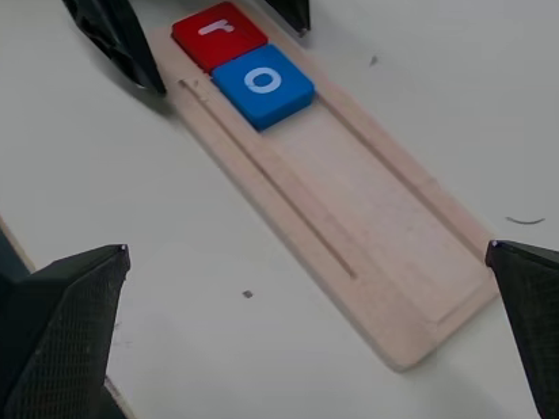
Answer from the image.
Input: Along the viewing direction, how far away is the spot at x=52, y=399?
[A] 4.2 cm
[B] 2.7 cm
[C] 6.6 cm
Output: [C]
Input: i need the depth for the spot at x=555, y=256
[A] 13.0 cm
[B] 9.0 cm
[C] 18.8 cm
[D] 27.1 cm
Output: [B]
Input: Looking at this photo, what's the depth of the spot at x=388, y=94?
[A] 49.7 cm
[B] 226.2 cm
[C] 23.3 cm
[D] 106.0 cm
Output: [C]
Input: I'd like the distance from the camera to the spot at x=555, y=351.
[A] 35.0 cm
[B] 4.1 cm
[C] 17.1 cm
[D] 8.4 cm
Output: [D]
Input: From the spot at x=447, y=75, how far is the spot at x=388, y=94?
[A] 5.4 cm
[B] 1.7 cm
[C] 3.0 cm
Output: [C]
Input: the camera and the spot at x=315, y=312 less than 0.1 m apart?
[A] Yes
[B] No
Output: [B]
